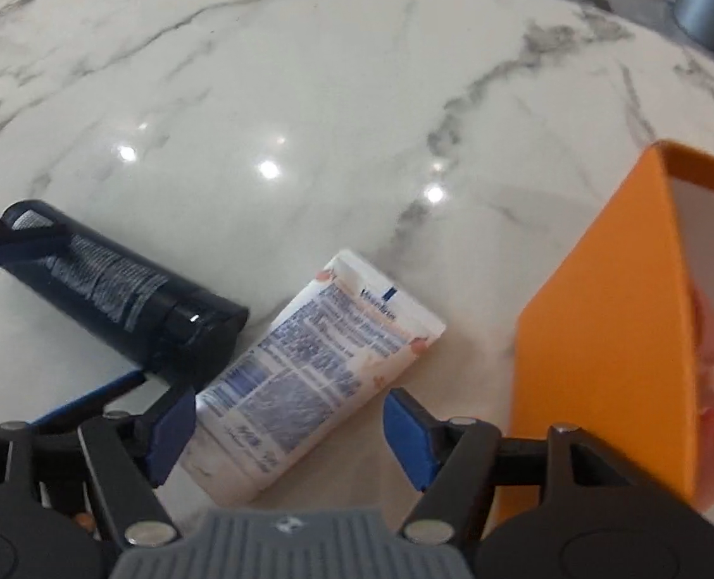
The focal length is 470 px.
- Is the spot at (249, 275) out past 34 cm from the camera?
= no
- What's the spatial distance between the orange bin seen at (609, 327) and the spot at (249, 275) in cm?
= 14.9
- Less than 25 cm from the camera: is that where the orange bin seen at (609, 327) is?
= yes
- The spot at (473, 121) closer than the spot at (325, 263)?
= no
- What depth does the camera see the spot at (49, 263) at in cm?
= 17.2
